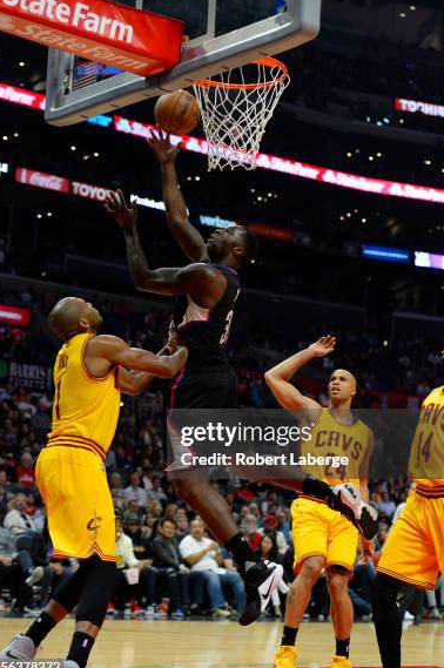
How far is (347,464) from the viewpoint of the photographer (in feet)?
22.6

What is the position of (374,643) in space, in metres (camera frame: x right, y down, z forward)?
(1.49, 3.03, 9.76)

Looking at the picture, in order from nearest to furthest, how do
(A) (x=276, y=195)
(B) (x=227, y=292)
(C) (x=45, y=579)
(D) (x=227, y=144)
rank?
(B) (x=227, y=292)
(D) (x=227, y=144)
(C) (x=45, y=579)
(A) (x=276, y=195)

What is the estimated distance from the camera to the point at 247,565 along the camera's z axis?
216 inches

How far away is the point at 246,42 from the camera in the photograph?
549cm

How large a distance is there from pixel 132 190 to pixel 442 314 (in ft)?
46.5

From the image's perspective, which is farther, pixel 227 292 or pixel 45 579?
pixel 45 579

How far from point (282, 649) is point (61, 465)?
2.09 metres

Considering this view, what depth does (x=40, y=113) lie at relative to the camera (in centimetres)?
2655

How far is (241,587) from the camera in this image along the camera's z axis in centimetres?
1241

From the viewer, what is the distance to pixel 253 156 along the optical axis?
7740 millimetres

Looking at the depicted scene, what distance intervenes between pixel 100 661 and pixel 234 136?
4142mm

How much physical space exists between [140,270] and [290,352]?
25.4 meters

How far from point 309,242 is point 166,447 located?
51.6ft

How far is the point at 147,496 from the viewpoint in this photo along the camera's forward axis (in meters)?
15.4

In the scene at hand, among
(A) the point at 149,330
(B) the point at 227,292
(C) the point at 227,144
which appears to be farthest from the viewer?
(A) the point at 149,330

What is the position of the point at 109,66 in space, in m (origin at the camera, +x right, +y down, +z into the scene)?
(-0.70, -1.67, 6.19)

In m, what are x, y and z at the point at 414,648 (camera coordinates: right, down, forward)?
(1.79, 2.94, 9.31)

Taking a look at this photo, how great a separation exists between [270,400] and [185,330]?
59.2ft

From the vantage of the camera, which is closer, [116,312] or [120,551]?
[120,551]

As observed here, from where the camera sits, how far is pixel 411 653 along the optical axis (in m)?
8.82

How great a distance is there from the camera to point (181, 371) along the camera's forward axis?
5.69 m

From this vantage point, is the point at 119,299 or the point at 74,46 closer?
the point at 74,46
